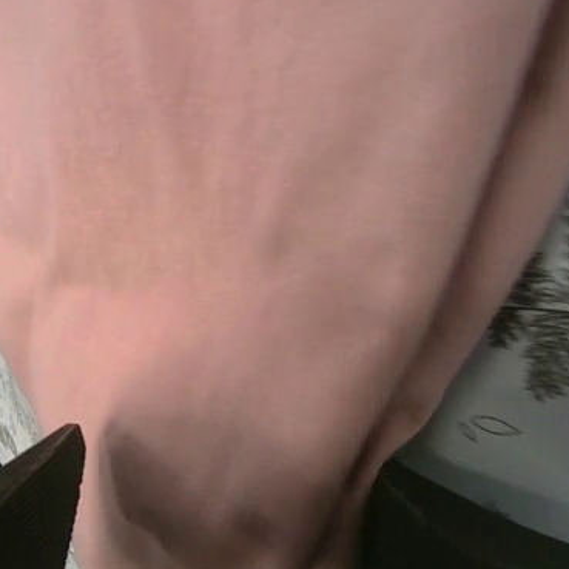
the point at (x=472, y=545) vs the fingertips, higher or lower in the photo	Lower.
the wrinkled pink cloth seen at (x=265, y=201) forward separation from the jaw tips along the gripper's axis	0.5 in.
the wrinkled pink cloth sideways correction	Right by 0.5 in.
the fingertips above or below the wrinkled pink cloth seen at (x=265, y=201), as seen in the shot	Below.
